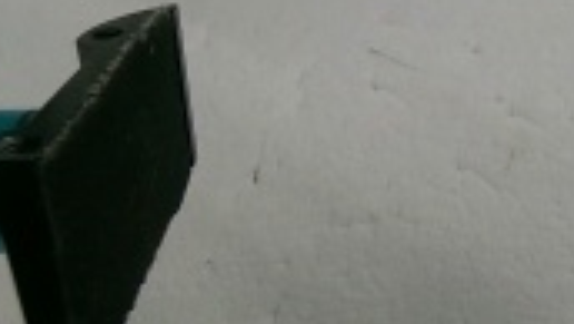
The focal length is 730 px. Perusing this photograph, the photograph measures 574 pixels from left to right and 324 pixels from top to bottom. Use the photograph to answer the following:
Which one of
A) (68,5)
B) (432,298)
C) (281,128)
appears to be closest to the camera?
(432,298)

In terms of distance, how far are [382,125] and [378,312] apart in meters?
0.04

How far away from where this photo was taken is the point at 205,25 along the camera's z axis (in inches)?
7.55

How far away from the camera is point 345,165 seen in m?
0.16

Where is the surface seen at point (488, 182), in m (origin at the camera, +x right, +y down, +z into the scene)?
(0.045, 0.004, 0.157)

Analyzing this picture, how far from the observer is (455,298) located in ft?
0.47

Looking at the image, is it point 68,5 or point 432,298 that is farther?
point 68,5

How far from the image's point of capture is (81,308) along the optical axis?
0.08m

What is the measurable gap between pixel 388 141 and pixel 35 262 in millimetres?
101

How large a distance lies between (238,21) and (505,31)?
0.227ft

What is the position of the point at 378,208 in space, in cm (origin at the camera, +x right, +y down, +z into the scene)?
(2.0, 1.0, 15.7)

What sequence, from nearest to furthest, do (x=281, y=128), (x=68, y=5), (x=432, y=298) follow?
1. (x=432, y=298)
2. (x=281, y=128)
3. (x=68, y=5)

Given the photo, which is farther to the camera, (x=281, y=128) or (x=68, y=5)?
(x=68, y=5)

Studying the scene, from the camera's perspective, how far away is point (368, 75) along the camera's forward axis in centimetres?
17.6

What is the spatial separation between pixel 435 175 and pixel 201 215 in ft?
0.17

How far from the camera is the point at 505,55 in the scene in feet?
0.57

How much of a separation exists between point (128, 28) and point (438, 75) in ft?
0.30

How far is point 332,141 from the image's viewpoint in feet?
0.55

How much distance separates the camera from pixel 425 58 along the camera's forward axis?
176 mm

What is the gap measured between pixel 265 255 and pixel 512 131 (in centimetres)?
6.2

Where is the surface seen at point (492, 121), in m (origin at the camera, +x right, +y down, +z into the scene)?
(0.048, -0.009, 0.164)

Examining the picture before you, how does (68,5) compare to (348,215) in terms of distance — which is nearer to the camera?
(348,215)

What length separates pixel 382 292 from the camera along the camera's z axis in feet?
0.48
